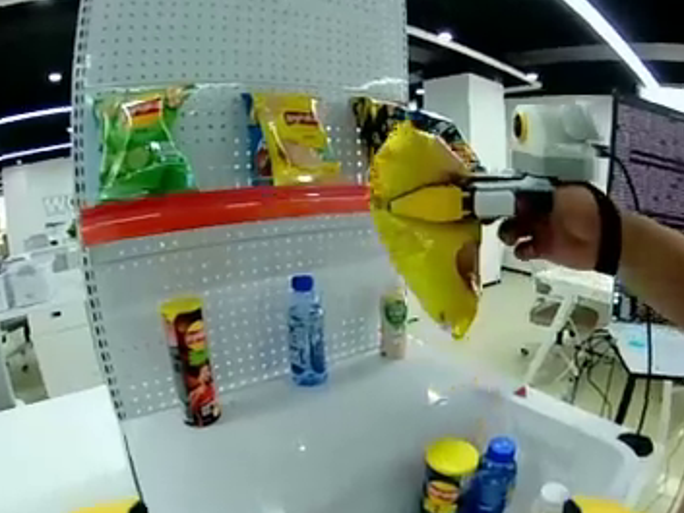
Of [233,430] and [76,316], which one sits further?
[76,316]

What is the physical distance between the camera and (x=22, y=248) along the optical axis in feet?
16.261

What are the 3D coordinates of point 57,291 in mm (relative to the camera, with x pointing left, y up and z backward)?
(1728, -149, -2033)

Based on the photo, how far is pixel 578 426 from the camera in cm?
46.8

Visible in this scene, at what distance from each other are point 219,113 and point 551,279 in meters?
2.283

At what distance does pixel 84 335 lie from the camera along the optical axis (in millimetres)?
2130

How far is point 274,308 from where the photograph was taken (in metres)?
0.804

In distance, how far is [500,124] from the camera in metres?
4.738

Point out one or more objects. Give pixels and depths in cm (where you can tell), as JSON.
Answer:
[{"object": "blue bottle", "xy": [491, 486], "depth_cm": 47.3}, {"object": "water bottle", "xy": [305, 328]}, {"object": "green chip bag", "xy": [142, 136], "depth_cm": 40.9}, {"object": "yellow bag", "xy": [291, 136], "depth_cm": 62.5}, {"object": "green bottle", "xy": [394, 320], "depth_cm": 85.4}, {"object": "yellow-lidded chip can", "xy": [444, 496], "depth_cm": 45.3}]

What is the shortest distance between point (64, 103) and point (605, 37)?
5634 mm

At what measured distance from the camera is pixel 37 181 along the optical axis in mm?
5006

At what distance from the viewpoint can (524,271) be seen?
5.284 metres

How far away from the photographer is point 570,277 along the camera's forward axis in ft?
7.567

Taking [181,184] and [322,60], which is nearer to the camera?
[181,184]

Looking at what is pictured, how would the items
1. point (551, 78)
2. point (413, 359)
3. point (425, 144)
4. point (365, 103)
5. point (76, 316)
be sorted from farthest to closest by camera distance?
1. point (551, 78)
2. point (76, 316)
3. point (413, 359)
4. point (365, 103)
5. point (425, 144)

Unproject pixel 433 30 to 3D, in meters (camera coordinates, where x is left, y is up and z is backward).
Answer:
(-0.824, 2.172, -3.374)

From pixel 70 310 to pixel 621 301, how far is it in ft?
8.808

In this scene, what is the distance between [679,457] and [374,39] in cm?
236.2
